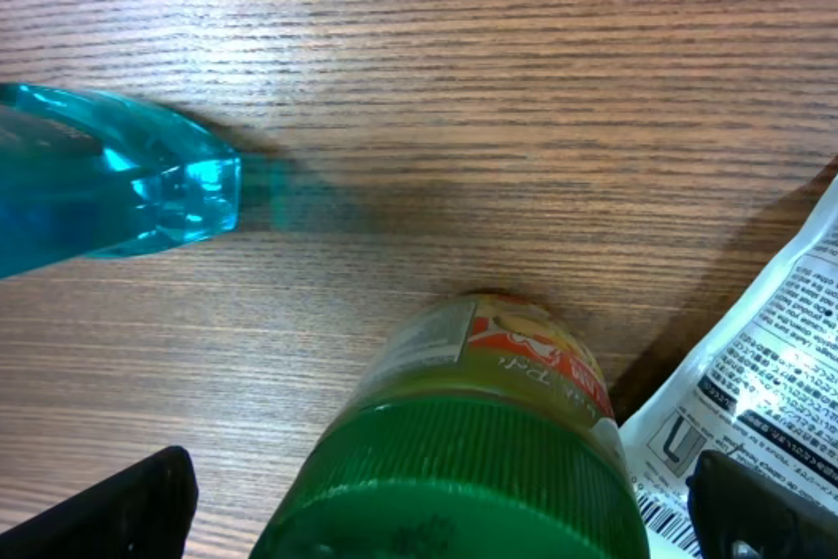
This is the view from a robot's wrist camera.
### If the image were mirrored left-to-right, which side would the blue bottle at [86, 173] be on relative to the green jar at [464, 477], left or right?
right

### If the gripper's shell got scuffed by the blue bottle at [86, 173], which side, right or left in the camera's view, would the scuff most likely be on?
left

